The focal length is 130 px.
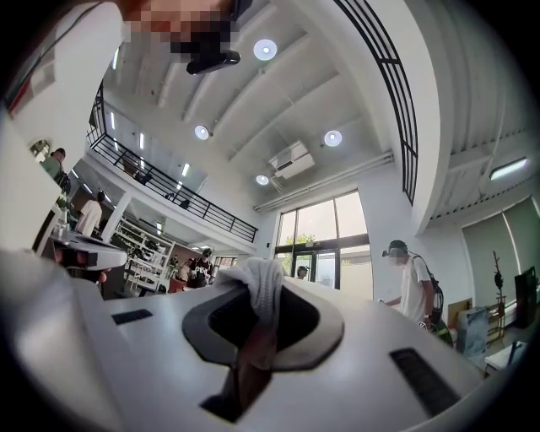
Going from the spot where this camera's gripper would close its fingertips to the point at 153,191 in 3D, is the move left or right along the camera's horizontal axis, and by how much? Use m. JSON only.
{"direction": "left", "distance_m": 3.919}

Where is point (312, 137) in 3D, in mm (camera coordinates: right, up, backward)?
(1528, 2798, -4060)

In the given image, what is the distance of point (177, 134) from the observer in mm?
4464

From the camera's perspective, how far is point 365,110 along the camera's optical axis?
2.57 meters

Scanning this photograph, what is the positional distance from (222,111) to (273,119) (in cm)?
202.5

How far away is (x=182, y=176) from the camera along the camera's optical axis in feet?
19.15

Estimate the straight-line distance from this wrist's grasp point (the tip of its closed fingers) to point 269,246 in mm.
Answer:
5226

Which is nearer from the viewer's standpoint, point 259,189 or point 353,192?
point 353,192

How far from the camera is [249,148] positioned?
16.559ft

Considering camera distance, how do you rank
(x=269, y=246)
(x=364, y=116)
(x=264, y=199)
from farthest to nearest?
1. (x=264, y=199)
2. (x=269, y=246)
3. (x=364, y=116)

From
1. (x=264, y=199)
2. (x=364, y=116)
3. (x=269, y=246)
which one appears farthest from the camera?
(x=264, y=199)

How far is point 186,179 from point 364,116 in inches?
319.77

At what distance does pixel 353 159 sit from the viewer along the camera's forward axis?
393.8 centimetres

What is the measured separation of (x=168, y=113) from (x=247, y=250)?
7.20 metres

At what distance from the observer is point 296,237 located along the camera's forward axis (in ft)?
15.74

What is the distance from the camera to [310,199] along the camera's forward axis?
4.85 meters

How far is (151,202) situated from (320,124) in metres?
6.22

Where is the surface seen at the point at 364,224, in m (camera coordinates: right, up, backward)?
(2.795, -0.278, -3.255)

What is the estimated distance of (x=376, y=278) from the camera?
234.0 cm

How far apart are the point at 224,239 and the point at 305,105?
5.64m

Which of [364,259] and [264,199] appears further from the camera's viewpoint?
[264,199]

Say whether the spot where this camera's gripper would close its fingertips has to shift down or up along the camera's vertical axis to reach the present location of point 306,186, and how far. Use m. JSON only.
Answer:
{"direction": "up", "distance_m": 1.154}

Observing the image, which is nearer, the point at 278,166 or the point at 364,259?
the point at 364,259

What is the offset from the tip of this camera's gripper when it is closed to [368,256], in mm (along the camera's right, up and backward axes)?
(2679, -1102, -2772)

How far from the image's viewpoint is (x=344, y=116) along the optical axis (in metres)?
3.16

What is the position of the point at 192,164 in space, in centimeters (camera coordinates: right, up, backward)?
(-345.7, 225.9, -497.1)

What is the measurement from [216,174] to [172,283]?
4.78 metres
